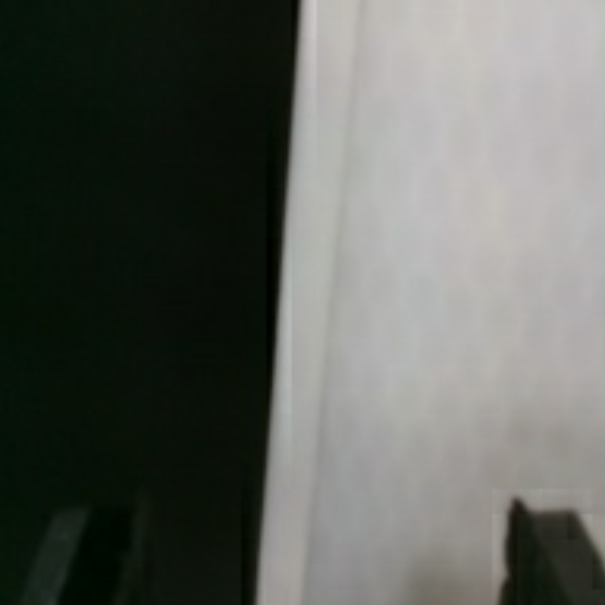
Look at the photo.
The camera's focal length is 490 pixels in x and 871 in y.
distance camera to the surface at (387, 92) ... 9.0 cm.
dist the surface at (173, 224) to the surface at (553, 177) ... 7.2 cm.
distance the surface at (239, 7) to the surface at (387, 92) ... 2.8 cm.
